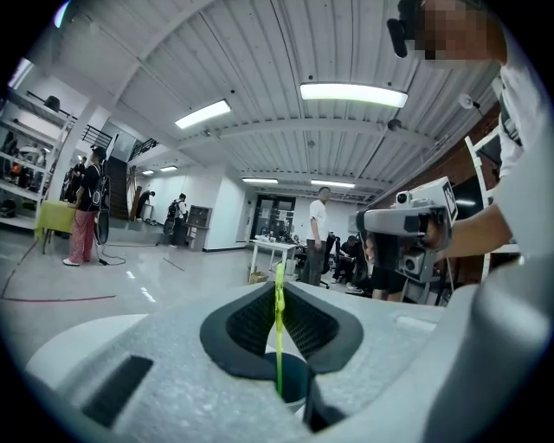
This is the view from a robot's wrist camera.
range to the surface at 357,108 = 1.45 meters
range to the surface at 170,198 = 4.25 meters
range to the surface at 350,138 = 2.13 meters
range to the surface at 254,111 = 1.88 meters
